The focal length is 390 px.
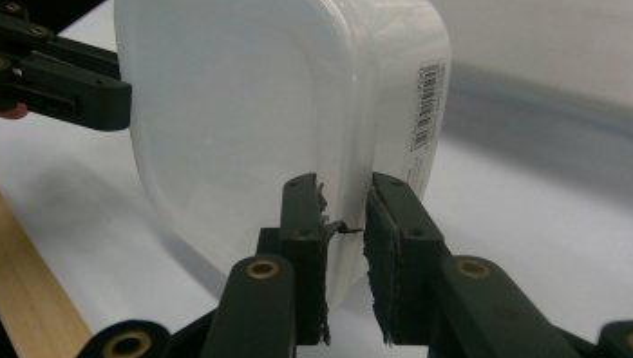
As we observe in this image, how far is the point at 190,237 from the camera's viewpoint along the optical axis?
0.659 ft

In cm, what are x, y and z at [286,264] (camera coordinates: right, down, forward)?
(-0.5, 1.6, 7.1)

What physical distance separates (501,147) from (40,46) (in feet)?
0.741

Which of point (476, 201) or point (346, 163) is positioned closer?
point (346, 163)

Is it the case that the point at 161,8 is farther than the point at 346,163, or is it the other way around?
the point at 161,8

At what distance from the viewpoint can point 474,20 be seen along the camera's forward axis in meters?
0.247

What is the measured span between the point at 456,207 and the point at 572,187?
5.2cm

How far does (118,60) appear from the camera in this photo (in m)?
0.177

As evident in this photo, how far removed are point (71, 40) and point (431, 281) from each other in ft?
0.617

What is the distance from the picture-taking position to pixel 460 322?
0.062 metres

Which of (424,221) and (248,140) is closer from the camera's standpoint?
(424,221)

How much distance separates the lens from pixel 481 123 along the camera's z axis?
0.218 metres

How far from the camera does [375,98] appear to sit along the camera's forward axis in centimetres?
10.1

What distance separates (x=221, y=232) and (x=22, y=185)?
7.84 inches

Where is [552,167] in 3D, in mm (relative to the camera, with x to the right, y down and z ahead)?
(115, -6, 193)

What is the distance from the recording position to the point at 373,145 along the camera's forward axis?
0.109 m

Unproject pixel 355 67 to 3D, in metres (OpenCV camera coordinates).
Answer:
(0.009, -0.027, 0.095)

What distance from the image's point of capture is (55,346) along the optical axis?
0.224 meters

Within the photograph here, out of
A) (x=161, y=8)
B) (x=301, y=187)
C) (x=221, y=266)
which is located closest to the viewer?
(x=301, y=187)

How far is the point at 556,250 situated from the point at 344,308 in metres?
0.095

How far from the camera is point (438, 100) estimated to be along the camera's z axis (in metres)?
0.147

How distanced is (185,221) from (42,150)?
0.187 m

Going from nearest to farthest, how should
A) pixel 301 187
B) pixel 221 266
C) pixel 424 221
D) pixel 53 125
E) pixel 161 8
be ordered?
pixel 424 221 < pixel 301 187 < pixel 161 8 < pixel 221 266 < pixel 53 125
